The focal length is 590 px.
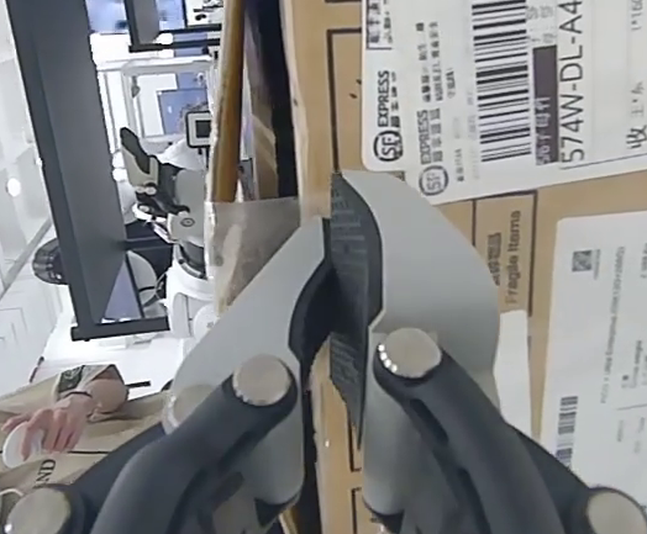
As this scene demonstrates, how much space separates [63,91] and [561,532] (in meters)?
0.93

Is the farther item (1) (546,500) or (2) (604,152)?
(2) (604,152)

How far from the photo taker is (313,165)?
0.390ft

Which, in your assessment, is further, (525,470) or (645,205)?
(645,205)

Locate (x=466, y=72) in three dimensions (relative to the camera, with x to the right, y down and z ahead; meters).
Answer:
(0.029, -0.038, 0.117)

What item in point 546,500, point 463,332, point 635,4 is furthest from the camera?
point 635,4

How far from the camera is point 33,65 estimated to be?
0.77 meters

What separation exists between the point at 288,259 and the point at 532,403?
82mm

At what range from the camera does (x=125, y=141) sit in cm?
43.2

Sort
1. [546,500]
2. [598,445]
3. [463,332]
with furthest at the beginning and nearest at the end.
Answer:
1. [598,445]
2. [463,332]
3. [546,500]

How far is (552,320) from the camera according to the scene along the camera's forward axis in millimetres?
144

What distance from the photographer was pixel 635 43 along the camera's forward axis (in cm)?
12.0

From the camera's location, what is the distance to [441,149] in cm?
12.2

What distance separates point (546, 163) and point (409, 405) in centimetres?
7.3

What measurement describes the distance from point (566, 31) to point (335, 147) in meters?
0.06

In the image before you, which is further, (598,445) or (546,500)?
(598,445)

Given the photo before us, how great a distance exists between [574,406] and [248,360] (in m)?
0.11

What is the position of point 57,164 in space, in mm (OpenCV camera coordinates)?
(-364, -134, 824)

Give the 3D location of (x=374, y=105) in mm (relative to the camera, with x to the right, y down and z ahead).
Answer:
(10, -31, 116)

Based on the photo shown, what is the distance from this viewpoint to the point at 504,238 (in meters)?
0.13

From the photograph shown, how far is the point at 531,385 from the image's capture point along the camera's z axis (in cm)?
15.2

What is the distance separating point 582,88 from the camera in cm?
12.2

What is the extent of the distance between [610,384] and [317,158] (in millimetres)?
99
